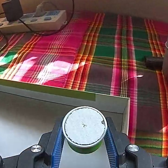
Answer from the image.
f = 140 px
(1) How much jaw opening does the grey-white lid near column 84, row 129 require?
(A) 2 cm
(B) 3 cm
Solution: B
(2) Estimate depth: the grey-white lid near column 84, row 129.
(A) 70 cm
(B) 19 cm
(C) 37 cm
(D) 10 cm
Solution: D
